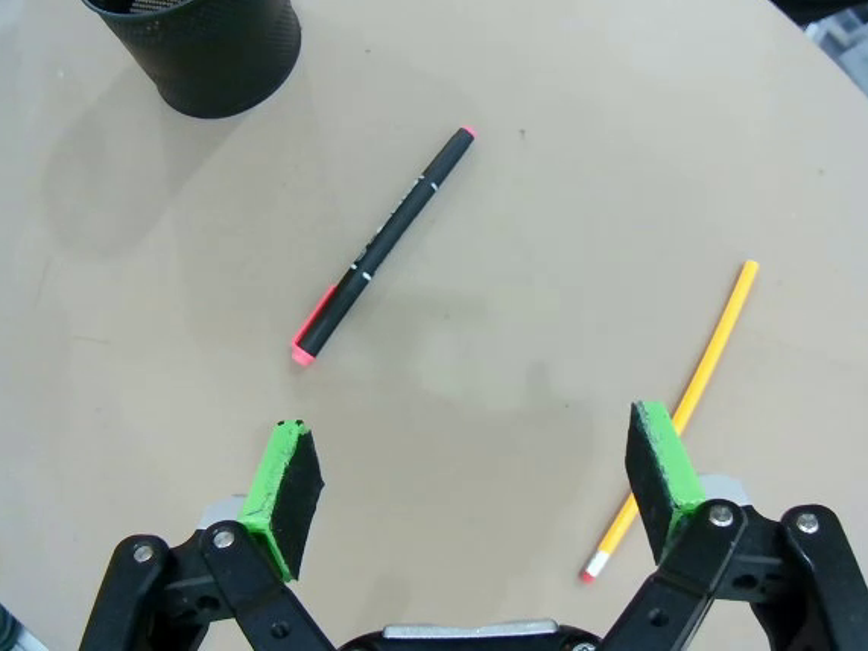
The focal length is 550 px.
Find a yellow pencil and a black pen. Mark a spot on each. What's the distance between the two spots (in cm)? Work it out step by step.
Yellow pencil: at (619, 528), depth ≈ 24.5 cm
Black pen: at (342, 294), depth ≈ 23.6 cm
Offset in the image plane ≈ 17.0 cm
Depth offset = 24.5 - 23.6 = 0.9 cm
Straight-line distance = sqrt(offset in the image plane^2 + depth offset^2) = sqrt(17.0^2 + 0.9^2) = 17.0 cm
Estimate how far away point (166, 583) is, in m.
0.080
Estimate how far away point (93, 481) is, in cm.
21.8
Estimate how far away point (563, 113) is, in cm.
26.5
